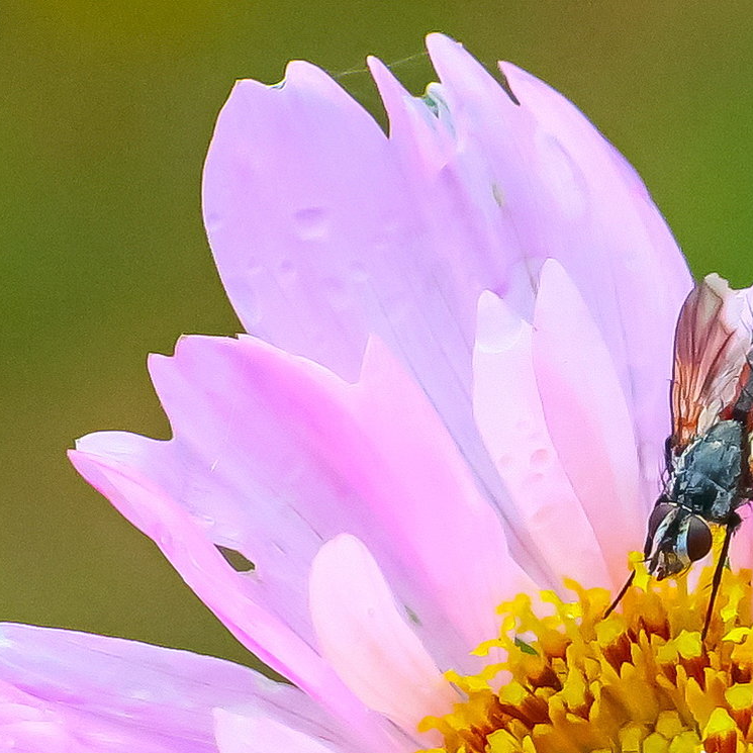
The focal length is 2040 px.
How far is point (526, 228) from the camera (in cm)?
5.9
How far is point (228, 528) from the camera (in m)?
0.057
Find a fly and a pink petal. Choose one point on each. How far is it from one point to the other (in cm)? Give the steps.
Fly: at (747, 422), depth ≈ 5.9 cm
Pink petal: at (434, 227), depth ≈ 5.9 cm
Gap across the image ≈ 1.1 cm
Depth gap = 5.9 − 5.9 = 0.0 cm
Distance = √(gap across the image² + depth gap²) = √(1.1² + 0.0²) = 1.1 cm
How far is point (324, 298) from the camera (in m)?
0.058
